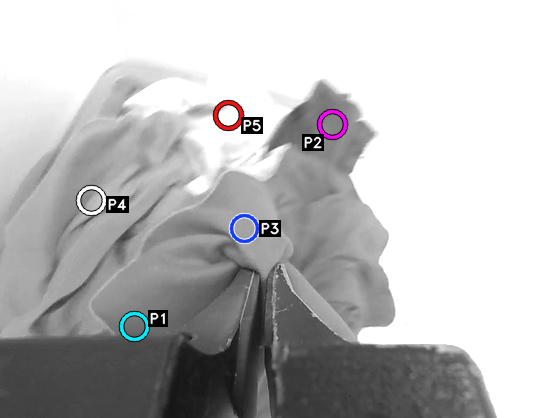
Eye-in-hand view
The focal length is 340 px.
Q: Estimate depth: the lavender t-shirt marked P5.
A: ~42.8 centimetres
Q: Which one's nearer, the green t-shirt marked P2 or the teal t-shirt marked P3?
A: The teal t-shirt
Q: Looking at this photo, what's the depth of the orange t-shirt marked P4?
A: ~32.0 centimetres
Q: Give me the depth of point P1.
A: ~12.3 centimetres
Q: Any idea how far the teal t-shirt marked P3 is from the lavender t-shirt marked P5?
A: ~32.5 centimetres
